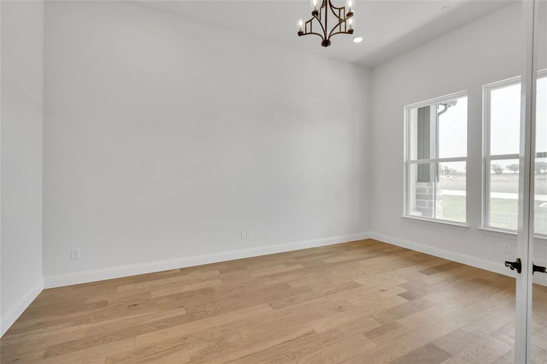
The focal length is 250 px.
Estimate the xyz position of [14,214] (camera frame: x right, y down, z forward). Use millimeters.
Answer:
(-2232, 280, 2143)

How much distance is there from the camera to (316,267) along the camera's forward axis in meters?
3.44

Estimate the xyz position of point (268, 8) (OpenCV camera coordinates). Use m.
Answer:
(-0.06, -2.25, 3.21)

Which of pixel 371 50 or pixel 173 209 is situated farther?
pixel 371 50

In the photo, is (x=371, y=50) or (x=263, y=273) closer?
(x=263, y=273)

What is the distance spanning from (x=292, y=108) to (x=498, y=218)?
328cm

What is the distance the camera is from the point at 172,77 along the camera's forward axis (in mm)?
3336

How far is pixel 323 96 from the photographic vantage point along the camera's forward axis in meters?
4.53

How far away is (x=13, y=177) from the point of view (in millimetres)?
2129

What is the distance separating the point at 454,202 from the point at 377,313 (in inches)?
99.3

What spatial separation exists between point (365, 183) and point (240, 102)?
9.63 ft

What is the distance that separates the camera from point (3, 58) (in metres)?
2.00

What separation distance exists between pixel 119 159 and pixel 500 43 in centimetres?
504

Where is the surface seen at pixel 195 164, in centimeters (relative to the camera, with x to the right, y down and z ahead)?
(-109, -25, 347)

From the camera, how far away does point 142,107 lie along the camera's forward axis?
3.17 m

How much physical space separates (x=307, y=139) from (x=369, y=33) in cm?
185

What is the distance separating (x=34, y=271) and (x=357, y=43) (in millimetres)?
5209

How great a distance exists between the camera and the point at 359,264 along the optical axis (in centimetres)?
355

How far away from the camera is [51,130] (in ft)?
9.07

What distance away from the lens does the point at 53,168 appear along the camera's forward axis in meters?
2.77

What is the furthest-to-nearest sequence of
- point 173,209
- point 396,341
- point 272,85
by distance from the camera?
point 272,85, point 173,209, point 396,341

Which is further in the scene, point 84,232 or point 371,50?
point 371,50

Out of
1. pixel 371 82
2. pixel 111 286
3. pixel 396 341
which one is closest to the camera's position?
pixel 396 341
